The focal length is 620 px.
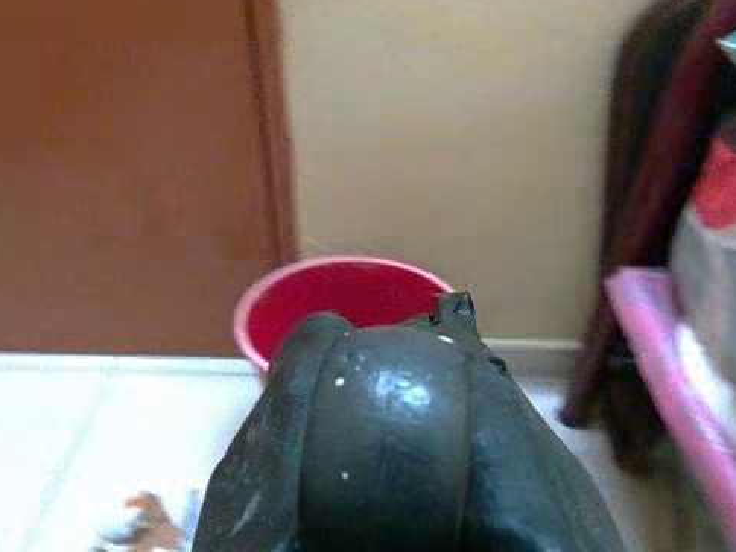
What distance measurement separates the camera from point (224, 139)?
0.897m

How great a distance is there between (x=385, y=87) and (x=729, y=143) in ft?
1.349

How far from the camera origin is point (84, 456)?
38.72 inches

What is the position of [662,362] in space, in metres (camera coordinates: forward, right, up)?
(0.695, 0.322, -0.095)

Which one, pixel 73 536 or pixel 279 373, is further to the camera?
pixel 73 536

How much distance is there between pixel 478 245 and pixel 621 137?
259 millimetres

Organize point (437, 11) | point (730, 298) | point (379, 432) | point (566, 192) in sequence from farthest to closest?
1. point (566, 192)
2. point (437, 11)
3. point (730, 298)
4. point (379, 432)

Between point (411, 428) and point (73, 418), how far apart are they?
3.751 feet

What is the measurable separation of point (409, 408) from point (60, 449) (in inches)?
43.49

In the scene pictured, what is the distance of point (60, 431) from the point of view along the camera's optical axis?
40.39 inches

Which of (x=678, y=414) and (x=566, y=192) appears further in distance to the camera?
(x=566, y=192)

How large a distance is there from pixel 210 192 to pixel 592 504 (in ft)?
3.071

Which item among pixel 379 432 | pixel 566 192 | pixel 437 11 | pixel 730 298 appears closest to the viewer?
pixel 379 432

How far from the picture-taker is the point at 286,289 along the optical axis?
0.919m

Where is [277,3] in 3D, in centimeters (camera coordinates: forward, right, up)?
(78.9, -11.5, 34.4)

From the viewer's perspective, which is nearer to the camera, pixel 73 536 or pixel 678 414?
pixel 678 414

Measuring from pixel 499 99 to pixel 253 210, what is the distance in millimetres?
397

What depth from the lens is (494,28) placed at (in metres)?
0.799

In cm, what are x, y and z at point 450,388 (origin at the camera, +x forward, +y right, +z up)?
(6.1, 0.8, -1.1)

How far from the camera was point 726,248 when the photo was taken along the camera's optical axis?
25.72 inches

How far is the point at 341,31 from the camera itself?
807mm

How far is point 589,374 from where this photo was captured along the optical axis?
95.4cm

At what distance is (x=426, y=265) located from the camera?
3.323ft
